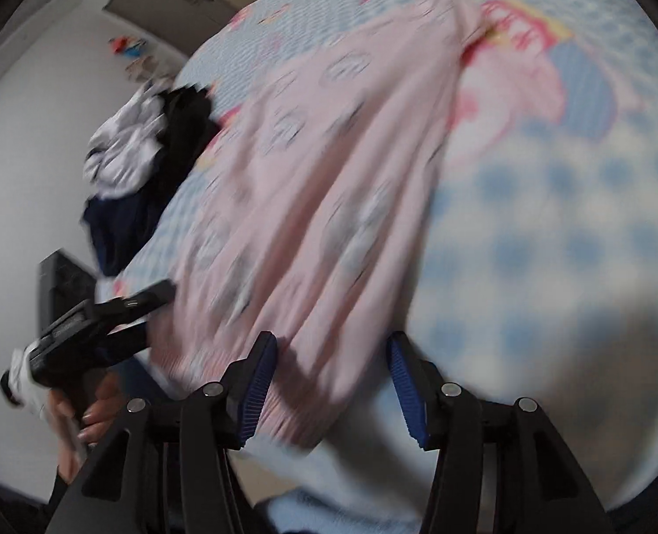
In this photo, of the spot at [325, 310] and the spot at [484, 267], the more distant one is the spot at [325, 310].
Along the optical axis, the spot at [172, 224] is offset behind the spot at [278, 256] by 132 millimetres.
Comparing the spot at [349, 248] and the spot at [446, 367], the smaller distance from the camera belongs to the spot at [446, 367].
Judging by eye, the spot at [513, 98] is 94 millimetres from the camera.
The distance of the spot at [278, 256] from the spot at [446, 367] is about 95 millimetres.
